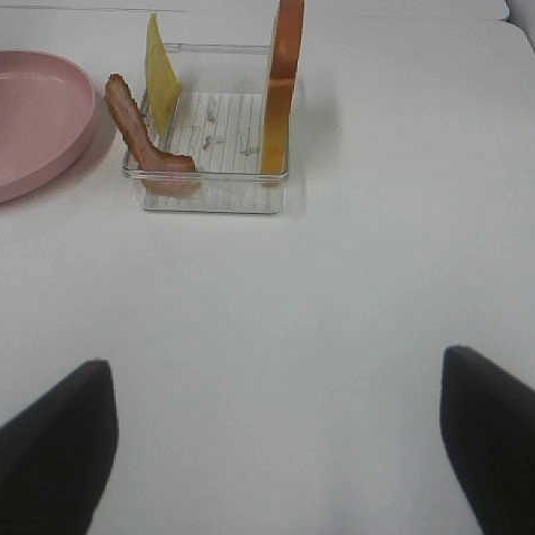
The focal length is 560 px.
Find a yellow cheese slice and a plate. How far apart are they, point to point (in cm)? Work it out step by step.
Yellow cheese slice: pixel (163, 83), depth ≈ 53.4 cm
Plate: pixel (5, 117), depth ≈ 54.6 cm
Gap across the image ≈ 15.9 cm
Depth gap = 54.6 − 53.4 = 1.2 cm
Distance = √(gap across the image² + depth gap²) = √(15.9² + 1.2²) = 15.9 cm
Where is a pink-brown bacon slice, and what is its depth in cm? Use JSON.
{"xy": [126, 114], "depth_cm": 44.1}
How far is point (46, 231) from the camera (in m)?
0.46
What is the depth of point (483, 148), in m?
0.53
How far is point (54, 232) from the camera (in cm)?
46.1
